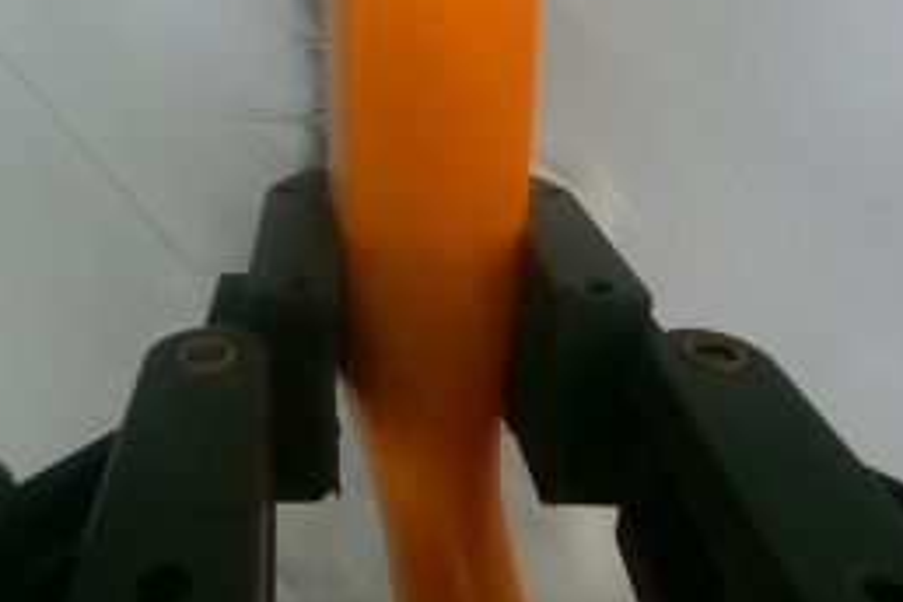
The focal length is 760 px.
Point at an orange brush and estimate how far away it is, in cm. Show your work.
Pixel: (428, 36)
Edge pixels: (330, 192), (526, 192)
Size in the image = 526 − 330 = 196 px
Physical size ≈ 2.3 cm
Depth = focal length × physical size ÷ size in the image = 760 × 2.3 ÷ 196 = 8.9 cm
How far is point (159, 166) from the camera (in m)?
0.160
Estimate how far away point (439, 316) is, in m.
0.088
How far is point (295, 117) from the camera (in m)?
0.154
